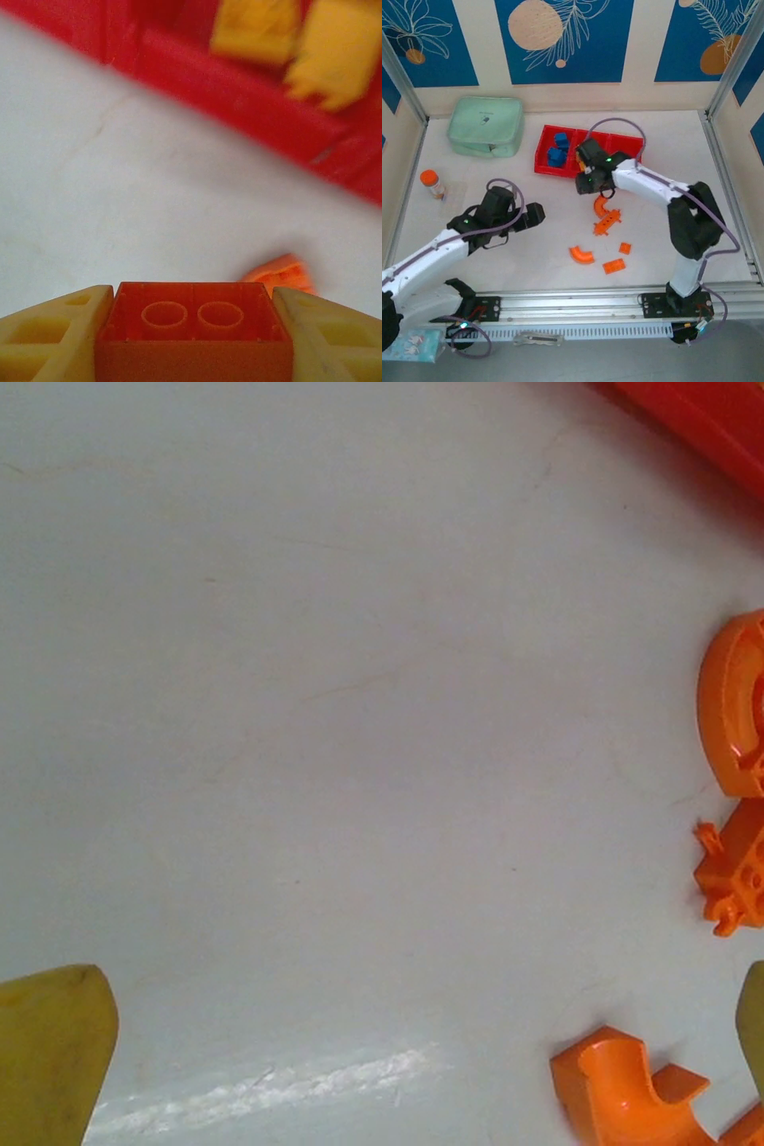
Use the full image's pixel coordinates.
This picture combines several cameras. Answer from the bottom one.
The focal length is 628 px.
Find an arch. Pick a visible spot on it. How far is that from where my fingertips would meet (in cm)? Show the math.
Where the fingertips would meet: pixel (424, 995), depth ≈ 9.4 cm
Arch: pixel (745, 700), depth ≈ 28.5 cm
Forward = object depth - fingertip depth = 28.5 - 9.4 = 19.1 cm
Right of the fingertips ≈ 15.0 cm
Down from the fingertips ≈ -6.3 cm
Straight-line distance = √(forward² + right² + down²) = √(19.1² + 15.0² + (-6.3)²) = 25.1 cm
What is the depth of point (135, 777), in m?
0.166
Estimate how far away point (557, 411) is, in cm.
24.9
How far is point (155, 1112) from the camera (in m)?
0.164
